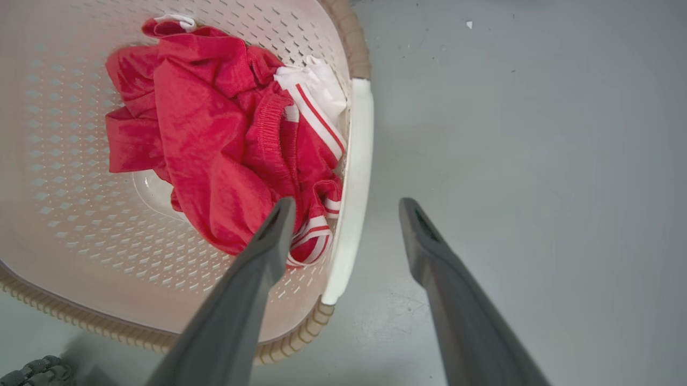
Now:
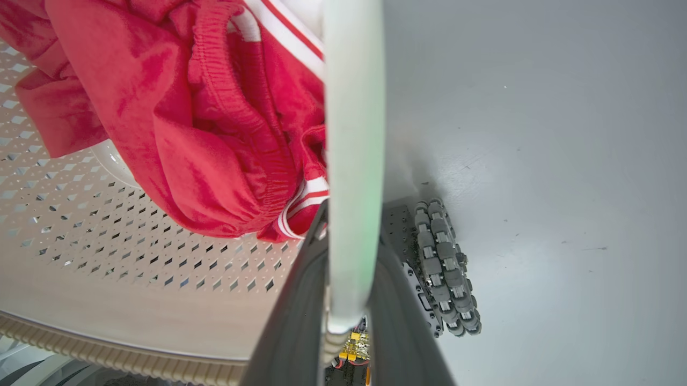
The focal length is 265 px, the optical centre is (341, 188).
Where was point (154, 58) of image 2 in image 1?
moved
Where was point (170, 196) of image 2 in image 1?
moved
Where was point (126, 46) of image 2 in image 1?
moved
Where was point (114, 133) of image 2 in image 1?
moved
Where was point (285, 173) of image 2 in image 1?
moved
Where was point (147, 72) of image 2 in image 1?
moved
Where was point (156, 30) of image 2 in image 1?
moved
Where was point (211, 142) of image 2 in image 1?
moved
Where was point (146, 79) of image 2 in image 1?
moved
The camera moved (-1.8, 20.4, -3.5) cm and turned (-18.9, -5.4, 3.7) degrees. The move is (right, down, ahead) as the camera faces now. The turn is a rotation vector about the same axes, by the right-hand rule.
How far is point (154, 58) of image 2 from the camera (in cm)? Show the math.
In image 1: it moved, so can't triangulate
Depth ≈ 14.5 cm
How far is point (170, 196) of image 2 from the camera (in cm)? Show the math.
In image 1: it moved, so can't triangulate
Depth ≈ 17.6 cm
